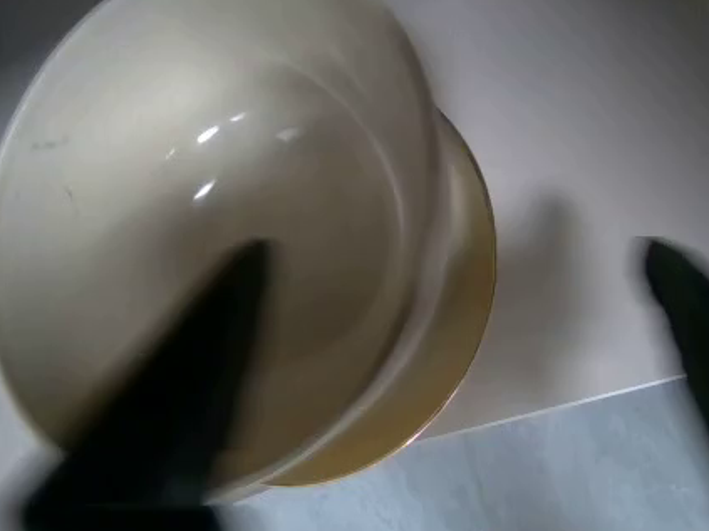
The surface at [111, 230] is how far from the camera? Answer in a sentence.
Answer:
Its depth is about 18.7 cm.
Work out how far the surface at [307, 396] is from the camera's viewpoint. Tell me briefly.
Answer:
16.4 cm from the camera.
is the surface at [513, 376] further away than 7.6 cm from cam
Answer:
Yes
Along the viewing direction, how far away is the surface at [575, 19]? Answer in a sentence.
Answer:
That's 18.5 cm.
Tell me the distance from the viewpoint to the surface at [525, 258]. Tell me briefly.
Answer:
About 18.0 cm from the camera.
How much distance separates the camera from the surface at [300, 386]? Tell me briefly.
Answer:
Estimated at 16.7 cm.
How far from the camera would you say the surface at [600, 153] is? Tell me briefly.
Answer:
About 17.5 cm.
